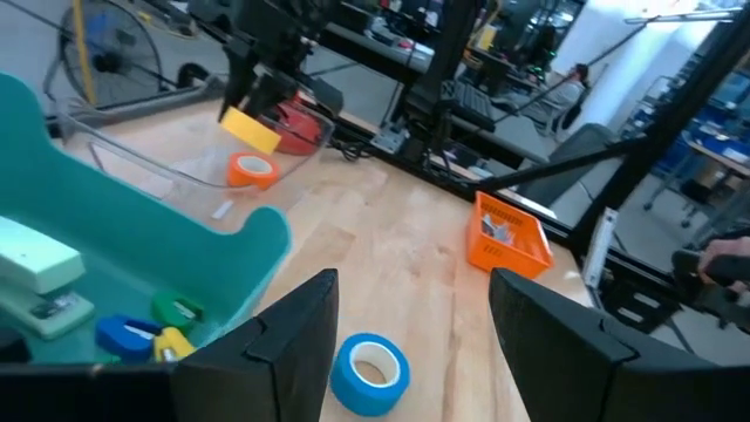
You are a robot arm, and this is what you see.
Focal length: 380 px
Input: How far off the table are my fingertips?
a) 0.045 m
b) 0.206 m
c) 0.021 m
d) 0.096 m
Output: b
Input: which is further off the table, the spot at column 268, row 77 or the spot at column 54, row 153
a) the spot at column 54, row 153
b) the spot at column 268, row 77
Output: b
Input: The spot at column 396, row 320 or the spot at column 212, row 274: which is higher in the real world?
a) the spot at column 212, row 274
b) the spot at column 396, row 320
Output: a
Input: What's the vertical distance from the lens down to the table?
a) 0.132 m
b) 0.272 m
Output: b
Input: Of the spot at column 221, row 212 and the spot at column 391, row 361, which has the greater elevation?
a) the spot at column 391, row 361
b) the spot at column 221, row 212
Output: a
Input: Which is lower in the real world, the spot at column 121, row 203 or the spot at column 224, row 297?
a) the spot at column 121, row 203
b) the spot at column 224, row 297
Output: b
